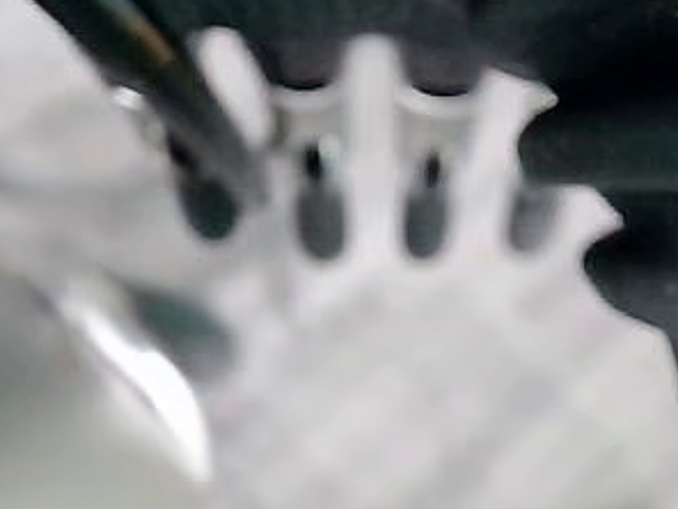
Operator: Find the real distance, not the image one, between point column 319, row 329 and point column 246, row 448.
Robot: 4.6 inches
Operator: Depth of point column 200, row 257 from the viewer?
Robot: 22.1 inches
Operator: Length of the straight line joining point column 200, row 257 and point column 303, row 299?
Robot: 3.5 inches
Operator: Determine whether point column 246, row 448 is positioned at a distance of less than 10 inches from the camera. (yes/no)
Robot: No
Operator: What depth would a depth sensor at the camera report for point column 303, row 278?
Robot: 22.8 inches
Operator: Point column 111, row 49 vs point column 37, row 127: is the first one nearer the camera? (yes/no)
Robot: Yes
